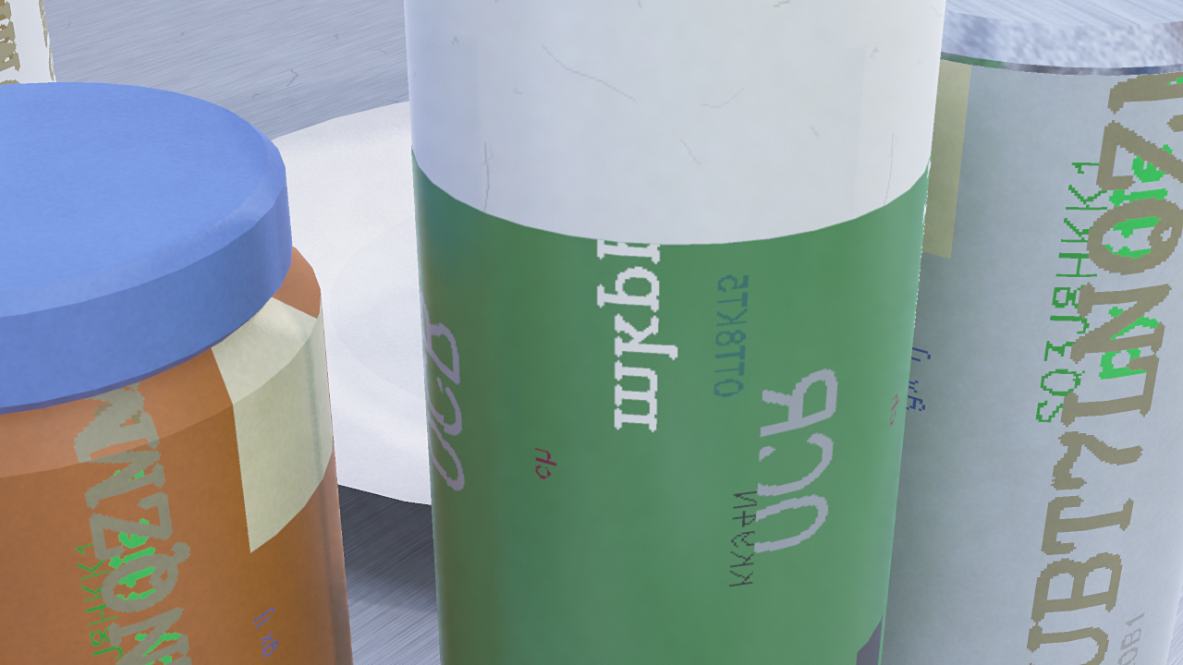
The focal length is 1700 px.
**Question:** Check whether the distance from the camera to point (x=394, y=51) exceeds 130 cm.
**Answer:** No.

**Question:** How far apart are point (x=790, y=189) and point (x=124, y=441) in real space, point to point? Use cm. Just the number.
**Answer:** 8

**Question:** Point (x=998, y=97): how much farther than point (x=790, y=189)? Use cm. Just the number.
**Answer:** 4

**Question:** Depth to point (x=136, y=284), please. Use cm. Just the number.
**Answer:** 19

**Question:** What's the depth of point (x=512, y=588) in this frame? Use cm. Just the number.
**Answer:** 20

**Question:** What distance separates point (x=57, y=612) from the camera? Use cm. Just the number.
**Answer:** 20

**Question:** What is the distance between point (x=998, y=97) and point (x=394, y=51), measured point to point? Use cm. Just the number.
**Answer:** 39

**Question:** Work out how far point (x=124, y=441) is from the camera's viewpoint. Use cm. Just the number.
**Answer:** 19

